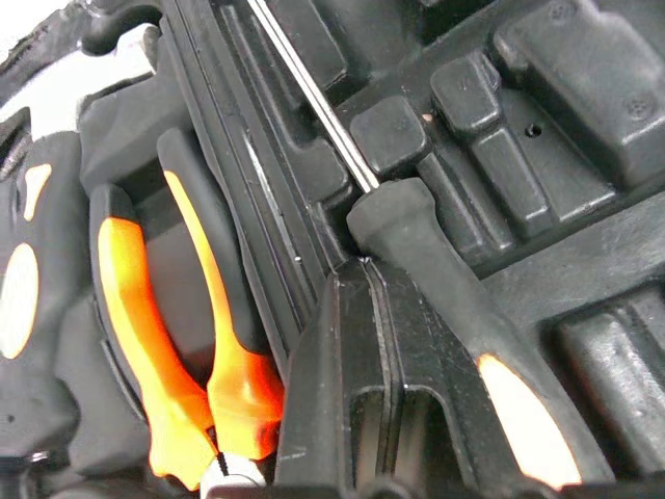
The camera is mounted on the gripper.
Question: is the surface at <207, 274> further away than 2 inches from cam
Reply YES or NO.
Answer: YES

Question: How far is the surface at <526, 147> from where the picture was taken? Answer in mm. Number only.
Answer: 100

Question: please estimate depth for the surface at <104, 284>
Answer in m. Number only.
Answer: 0.127

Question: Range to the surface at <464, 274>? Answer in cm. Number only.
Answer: 9.4

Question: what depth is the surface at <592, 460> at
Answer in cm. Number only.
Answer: 7.8

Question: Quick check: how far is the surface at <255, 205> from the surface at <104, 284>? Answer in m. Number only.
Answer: 0.057

